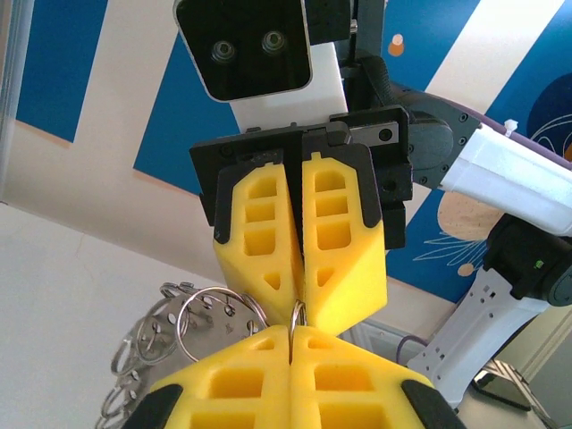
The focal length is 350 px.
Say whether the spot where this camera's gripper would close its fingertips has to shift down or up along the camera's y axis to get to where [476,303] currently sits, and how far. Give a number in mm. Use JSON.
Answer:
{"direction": "down", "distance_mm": 76}

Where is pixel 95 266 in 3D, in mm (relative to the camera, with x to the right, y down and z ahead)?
(-321, 88, 585)

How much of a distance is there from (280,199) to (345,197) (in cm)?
2.3

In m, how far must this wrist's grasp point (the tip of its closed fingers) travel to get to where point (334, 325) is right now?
0.014

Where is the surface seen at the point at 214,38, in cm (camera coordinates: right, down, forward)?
(-2.4, -5.9, 11.8)

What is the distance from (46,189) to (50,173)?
3.7 centimetres

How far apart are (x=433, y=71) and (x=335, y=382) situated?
0.648 meters

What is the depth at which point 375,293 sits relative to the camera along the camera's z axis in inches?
4.42

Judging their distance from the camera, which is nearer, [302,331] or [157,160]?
[302,331]

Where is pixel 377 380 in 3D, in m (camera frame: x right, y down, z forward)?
(0.017, 0.031, 0.065)

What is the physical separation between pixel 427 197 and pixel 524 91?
24.9 cm

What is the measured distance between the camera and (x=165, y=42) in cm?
57.1

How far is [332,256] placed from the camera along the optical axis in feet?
0.343

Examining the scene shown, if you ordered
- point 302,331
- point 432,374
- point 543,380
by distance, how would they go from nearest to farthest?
1. point 302,331
2. point 432,374
3. point 543,380

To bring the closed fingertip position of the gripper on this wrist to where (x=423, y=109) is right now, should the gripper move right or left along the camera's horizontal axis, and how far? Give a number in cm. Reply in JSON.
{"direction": "right", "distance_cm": 8.7}

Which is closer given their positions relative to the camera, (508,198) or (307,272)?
(307,272)

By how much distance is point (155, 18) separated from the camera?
21.86 inches

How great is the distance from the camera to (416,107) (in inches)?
8.86

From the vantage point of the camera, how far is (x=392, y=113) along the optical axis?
154 millimetres

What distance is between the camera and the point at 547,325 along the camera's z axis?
1.905 m

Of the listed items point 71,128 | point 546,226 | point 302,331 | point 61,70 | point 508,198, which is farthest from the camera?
point 71,128

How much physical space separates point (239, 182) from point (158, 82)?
1.800ft

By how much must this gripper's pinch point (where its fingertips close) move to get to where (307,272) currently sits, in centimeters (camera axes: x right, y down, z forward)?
(0.5, -1.8, 0.9)

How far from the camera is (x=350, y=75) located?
0.713 ft

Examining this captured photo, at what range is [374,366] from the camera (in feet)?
0.227

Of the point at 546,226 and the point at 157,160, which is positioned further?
the point at 157,160

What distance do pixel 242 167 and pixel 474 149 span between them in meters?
0.195
